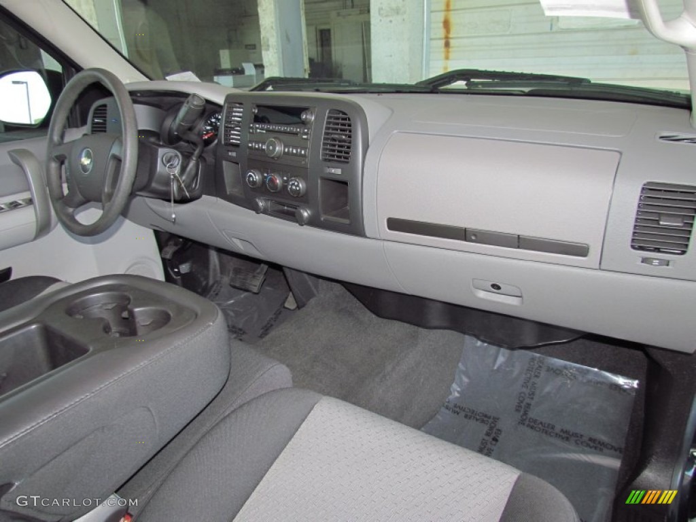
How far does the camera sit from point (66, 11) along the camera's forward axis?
2211 mm

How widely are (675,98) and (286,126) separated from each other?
1.20 metres

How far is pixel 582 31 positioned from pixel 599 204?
424 centimetres

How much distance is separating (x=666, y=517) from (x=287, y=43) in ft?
22.9

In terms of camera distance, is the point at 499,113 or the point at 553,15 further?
the point at 499,113

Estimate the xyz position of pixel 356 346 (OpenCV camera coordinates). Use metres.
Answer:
(0.04, 0.37, 2.31)

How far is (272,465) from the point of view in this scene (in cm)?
105

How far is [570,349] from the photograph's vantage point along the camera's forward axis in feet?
6.99

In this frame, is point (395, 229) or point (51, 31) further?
point (51, 31)

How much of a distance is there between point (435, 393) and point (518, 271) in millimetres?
835

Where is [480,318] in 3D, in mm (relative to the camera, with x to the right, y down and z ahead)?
(513, 223, 2061)

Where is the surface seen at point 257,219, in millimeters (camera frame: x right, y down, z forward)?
(-343, -159, 2020)

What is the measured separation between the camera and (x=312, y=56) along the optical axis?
708 cm

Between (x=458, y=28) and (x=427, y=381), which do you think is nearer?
(x=427, y=381)

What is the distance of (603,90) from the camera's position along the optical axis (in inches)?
67.3

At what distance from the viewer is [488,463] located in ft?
3.34

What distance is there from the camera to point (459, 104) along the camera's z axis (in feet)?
5.94

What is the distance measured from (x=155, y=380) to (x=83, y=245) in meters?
1.63

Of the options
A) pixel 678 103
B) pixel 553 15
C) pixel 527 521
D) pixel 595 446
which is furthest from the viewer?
pixel 595 446

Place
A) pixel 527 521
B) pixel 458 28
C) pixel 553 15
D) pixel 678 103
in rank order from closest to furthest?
pixel 527 521
pixel 553 15
pixel 678 103
pixel 458 28

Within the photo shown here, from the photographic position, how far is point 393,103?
1857 millimetres

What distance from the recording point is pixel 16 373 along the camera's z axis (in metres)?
1.20

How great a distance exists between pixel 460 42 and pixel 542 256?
495cm
